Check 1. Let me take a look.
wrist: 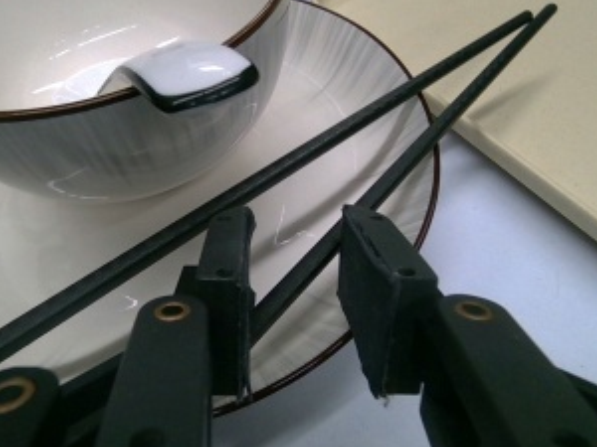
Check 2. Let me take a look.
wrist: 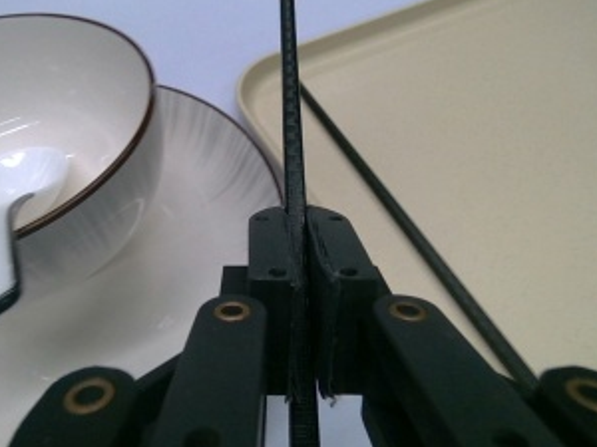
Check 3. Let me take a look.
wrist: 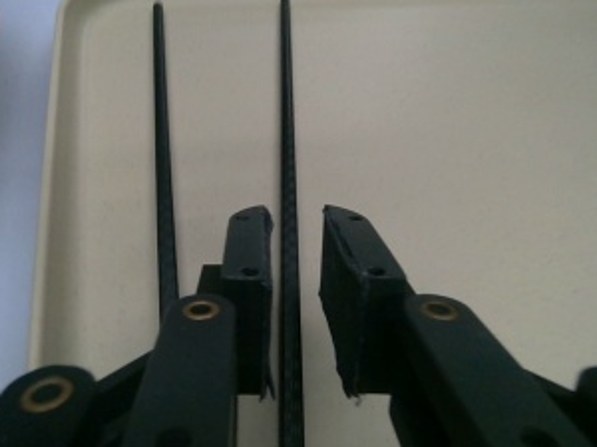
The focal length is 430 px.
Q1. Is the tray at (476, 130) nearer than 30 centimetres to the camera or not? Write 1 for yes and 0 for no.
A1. 1

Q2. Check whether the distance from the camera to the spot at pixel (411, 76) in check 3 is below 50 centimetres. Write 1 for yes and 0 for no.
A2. 1

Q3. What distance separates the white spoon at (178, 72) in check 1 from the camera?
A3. The depth is 6.7 centimetres.

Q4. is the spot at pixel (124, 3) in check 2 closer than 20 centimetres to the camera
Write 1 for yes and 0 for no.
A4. 0

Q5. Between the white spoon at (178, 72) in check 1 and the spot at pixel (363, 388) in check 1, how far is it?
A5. Best guess: 10.0 centimetres.

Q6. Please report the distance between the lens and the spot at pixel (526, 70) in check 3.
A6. 20.9 centimetres.

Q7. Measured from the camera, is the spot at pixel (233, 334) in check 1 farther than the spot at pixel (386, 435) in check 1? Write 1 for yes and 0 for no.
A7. 0

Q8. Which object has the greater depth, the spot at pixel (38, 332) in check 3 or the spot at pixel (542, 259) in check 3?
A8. The spot at pixel (542, 259) in check 3 is farther.

